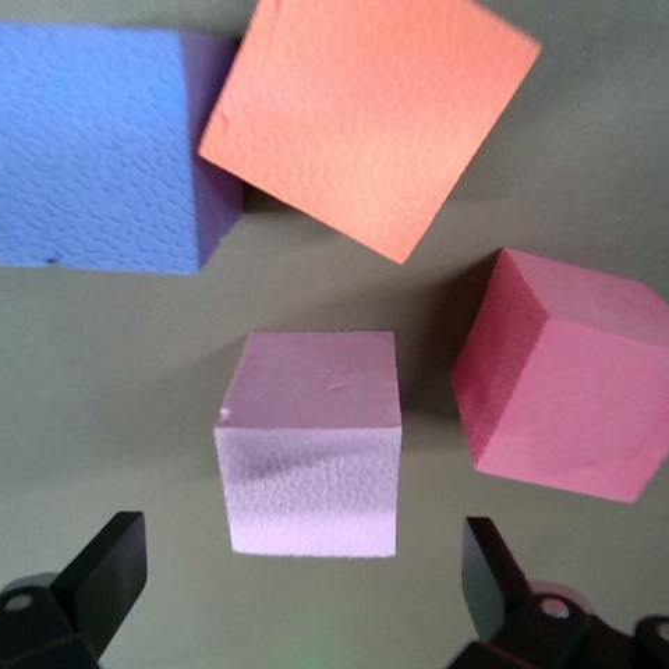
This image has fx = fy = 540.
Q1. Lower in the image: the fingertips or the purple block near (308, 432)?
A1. The fingertips

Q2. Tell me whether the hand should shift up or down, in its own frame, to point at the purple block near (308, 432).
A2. up

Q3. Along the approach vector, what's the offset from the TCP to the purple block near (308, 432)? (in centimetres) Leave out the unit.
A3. 1.0

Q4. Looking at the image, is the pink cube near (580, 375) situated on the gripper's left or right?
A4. right

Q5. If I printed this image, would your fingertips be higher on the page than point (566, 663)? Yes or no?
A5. Yes

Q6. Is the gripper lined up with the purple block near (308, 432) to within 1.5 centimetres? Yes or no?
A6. No

